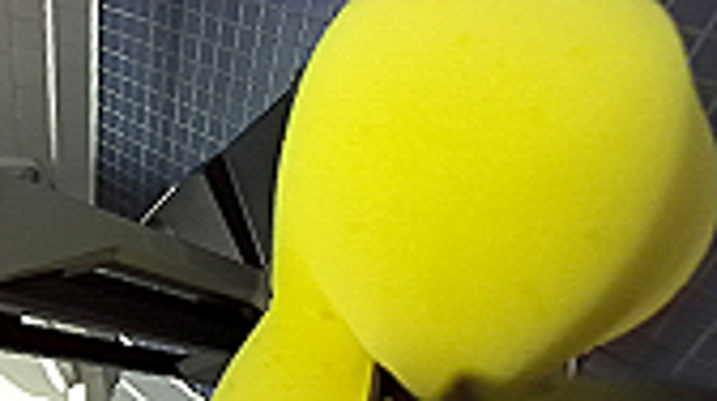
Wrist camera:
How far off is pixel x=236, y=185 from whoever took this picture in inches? 22.5 inches.
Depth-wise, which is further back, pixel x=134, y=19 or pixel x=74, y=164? Pixel x=74, y=164.
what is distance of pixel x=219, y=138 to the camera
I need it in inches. 34.9 inches.
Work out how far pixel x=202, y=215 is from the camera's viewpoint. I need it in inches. 22.1 inches.
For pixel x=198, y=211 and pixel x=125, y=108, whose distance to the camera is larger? Pixel x=125, y=108.
